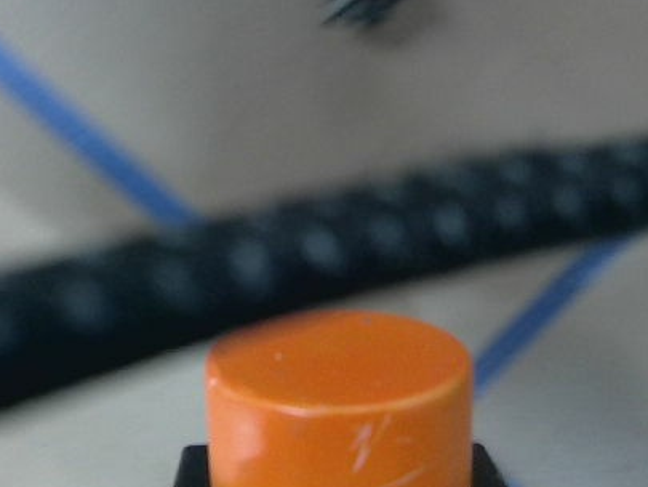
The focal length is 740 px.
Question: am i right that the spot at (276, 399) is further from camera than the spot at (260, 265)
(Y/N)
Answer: N

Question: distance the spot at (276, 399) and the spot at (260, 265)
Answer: About 6.4 centimetres

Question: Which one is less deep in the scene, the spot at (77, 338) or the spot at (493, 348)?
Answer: The spot at (77, 338)

